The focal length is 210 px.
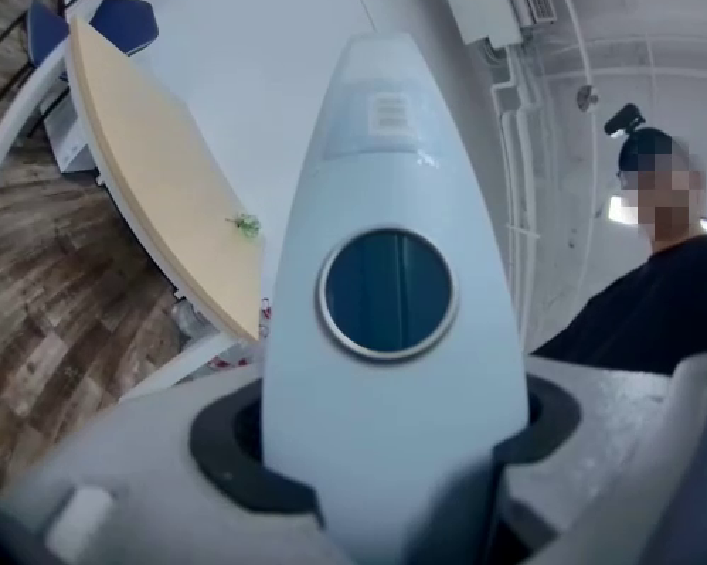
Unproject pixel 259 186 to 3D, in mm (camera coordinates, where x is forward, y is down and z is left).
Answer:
(1232, -593, 610)

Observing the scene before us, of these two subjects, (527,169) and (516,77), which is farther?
(527,169)

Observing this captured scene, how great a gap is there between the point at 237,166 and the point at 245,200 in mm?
220

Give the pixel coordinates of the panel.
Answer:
(388,145)

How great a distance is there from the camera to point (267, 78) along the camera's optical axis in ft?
3.107

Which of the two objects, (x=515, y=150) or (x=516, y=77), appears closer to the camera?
(x=516, y=77)

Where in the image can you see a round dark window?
(388, 292)

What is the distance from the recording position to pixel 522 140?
127.7cm

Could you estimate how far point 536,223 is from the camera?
179.8cm

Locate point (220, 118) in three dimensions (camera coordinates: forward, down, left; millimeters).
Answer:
(973, -951, 847)

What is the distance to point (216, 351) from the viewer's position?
0.630 m

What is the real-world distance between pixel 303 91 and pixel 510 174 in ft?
6.537

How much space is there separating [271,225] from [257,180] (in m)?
0.307

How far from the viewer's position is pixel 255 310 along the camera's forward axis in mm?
779

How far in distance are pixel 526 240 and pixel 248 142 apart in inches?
110.89

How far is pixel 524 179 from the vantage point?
1.518 metres

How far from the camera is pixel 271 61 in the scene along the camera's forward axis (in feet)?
2.956

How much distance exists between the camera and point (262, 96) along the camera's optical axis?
39.18 inches
